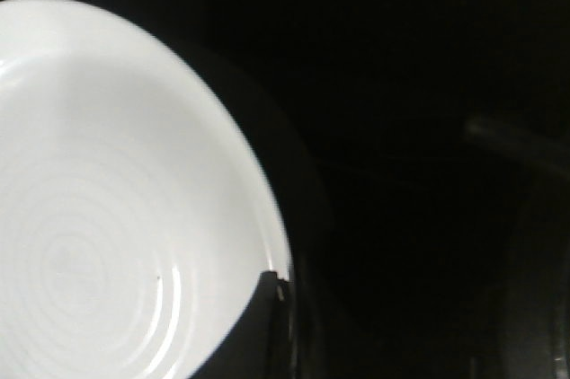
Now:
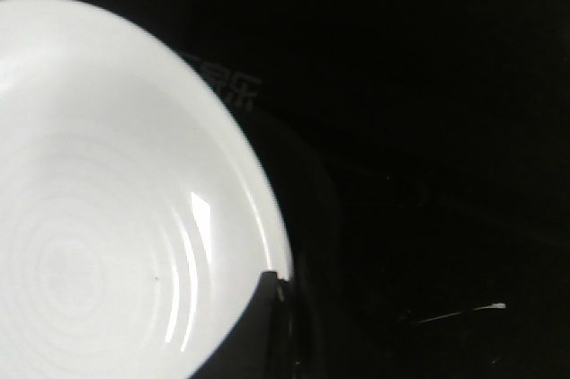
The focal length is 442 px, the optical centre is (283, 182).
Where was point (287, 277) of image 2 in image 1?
on the gripper
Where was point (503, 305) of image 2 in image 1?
out of view
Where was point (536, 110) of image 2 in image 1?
out of view
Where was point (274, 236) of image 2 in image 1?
moved
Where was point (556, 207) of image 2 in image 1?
out of view
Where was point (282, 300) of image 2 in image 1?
on the gripper
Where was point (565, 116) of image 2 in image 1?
out of view
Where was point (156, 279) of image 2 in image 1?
moved
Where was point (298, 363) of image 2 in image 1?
on the gripper
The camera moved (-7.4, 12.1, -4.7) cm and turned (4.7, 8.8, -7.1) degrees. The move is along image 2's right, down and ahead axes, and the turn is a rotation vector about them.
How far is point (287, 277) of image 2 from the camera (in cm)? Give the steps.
Match in image 1: it moves with the camera, so can't triangulate
Estimated depth ≈ 10.8 cm
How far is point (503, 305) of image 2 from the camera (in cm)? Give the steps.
Match in image 1: out of view, so can't triangulate
Estimated depth ≈ 17.2 cm
